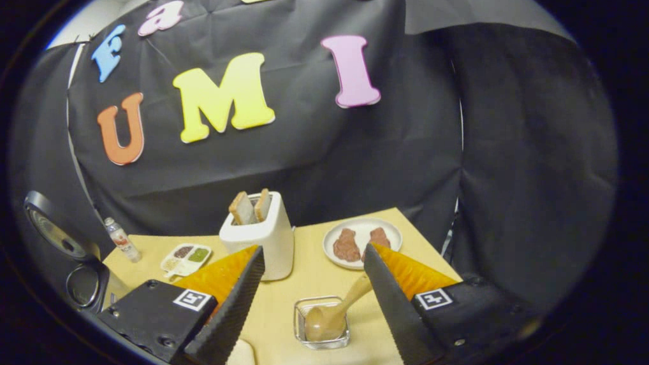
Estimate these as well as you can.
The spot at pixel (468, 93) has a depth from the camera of 59 cm.
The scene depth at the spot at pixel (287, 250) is 45 cm.
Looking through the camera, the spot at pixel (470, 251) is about 76 cm away.
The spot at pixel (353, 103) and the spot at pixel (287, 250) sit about 56 cm from each other.
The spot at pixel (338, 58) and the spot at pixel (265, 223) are 64 cm apart.
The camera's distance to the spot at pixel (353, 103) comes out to 66 cm.
